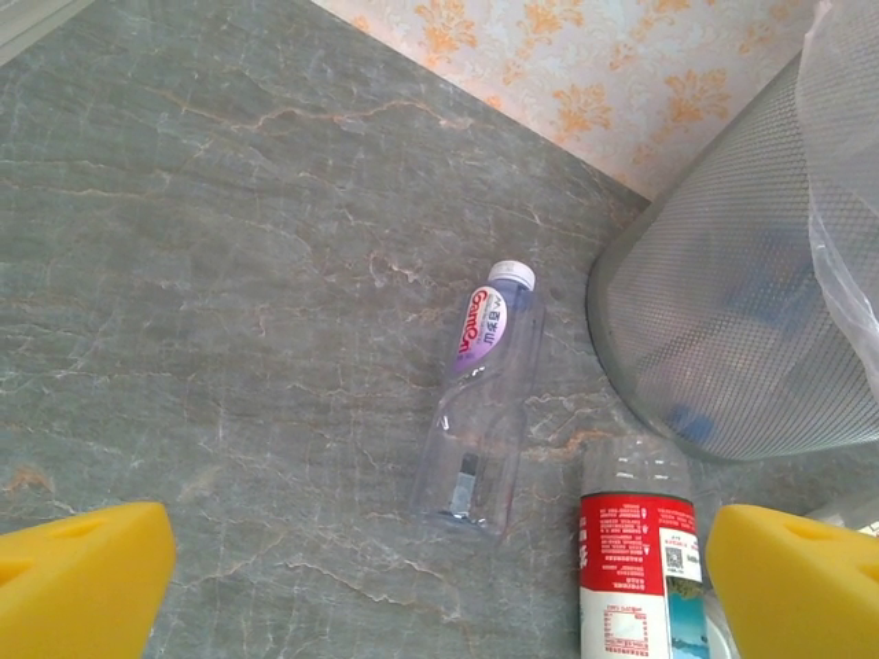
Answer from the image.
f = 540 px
Question: From the camera's view, which side of the red-labelled bottle seen at (632, 563) should I push, right or left, to slide it toward the purple-labelled bottle seen at (481, 398)?
Answer: right

Question: Facing the camera, which way do I nudge the red-labelled bottle seen at (632, 563) so it gets nearer the purple-labelled bottle seen at (481, 398), my right or left?
Answer: right

